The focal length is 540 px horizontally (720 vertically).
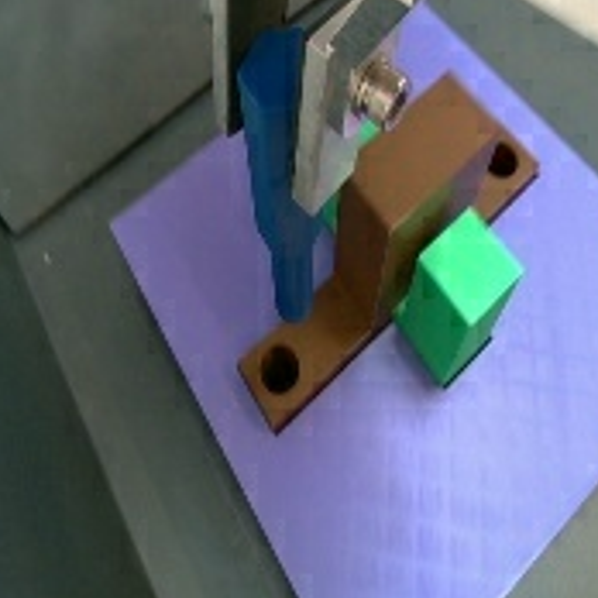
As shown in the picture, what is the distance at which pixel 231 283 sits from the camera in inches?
11.37

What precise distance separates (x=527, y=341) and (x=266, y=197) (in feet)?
0.58

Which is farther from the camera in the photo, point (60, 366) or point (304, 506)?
point (60, 366)

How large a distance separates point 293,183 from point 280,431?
0.14 meters

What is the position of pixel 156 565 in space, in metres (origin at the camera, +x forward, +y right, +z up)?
(0.293, -0.078, -0.108)

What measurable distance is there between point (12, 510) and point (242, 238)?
15.0 cm

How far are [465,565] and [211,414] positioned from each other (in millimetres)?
124

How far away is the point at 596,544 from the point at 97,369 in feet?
0.94

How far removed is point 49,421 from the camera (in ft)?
0.94

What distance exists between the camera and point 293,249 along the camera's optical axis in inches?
6.85

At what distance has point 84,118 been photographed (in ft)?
1.19

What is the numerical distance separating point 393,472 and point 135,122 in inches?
10.13

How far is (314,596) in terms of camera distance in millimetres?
239

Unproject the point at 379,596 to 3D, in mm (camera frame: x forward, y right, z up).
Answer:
(239, 34, -94)

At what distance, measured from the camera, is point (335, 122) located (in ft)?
0.39

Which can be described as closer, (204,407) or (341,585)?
(341,585)

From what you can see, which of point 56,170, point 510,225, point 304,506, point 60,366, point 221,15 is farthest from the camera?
point 56,170

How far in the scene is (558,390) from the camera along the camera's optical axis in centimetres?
26.9

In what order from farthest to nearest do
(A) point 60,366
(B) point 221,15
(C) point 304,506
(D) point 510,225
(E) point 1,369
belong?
(A) point 60,366 → (D) point 510,225 → (E) point 1,369 → (C) point 304,506 → (B) point 221,15

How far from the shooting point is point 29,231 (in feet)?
1.20

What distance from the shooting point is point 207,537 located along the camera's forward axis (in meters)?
0.30

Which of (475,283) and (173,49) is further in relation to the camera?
(173,49)

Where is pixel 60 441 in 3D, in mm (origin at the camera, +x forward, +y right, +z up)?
(286, -130, -58)
